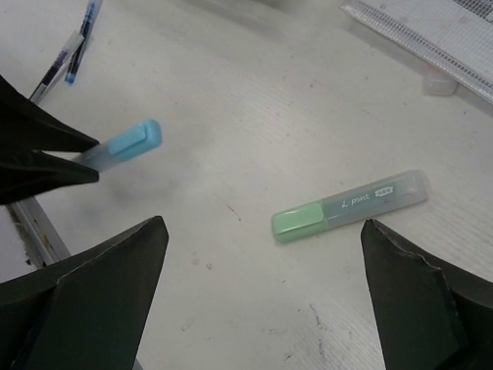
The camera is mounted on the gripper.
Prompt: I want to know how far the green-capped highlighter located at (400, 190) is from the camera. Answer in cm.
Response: approximately 27 centimetres

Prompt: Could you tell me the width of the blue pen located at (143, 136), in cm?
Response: approximately 2 centimetres

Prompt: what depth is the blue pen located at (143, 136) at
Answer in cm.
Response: approximately 29 centimetres

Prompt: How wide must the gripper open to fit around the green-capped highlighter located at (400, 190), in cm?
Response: approximately 2 centimetres

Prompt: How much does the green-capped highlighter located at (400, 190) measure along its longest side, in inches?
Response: approximately 5 inches

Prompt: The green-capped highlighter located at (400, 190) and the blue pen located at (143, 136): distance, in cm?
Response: approximately 19 centimetres

